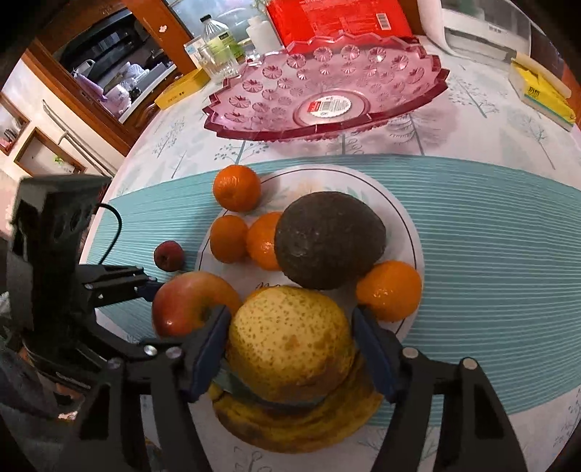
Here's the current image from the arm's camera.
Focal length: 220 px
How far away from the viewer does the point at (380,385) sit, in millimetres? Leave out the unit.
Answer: 68
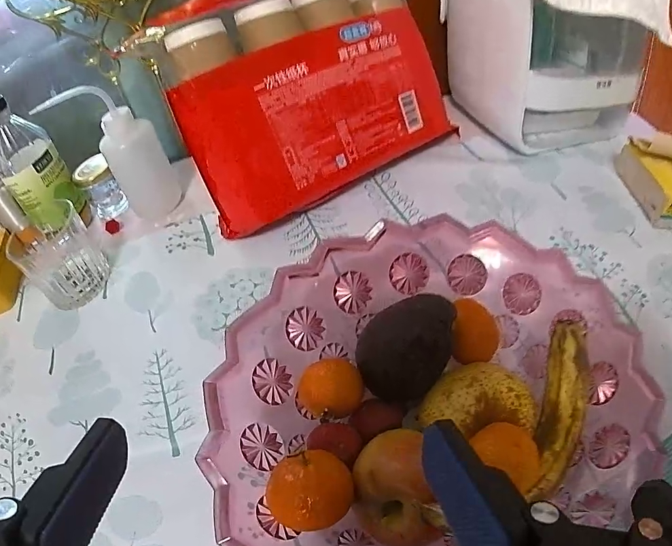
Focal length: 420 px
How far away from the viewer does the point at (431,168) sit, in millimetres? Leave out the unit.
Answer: 444
